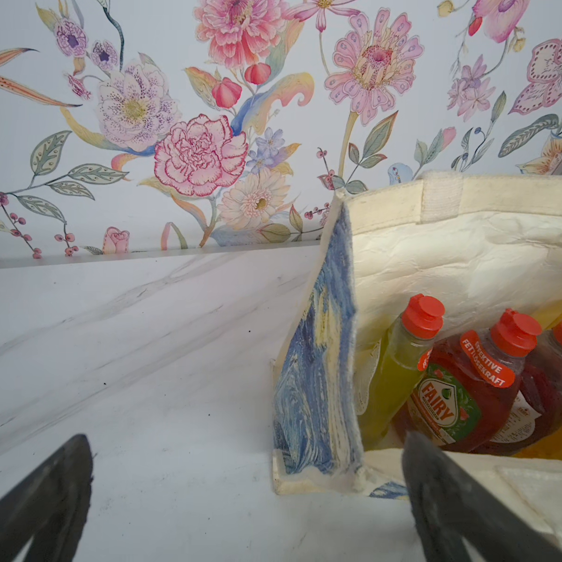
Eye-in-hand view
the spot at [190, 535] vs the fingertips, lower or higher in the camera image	lower
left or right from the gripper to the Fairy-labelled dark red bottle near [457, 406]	right
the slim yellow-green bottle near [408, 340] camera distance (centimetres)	26.4
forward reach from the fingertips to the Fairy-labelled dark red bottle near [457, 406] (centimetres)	15.2
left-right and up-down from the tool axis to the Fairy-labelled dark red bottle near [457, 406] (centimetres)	19.9 right, then 15.3 down
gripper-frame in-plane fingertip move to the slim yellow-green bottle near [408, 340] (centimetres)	13.3 right, then 7.8 down
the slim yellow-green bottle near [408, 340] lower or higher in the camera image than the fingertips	higher
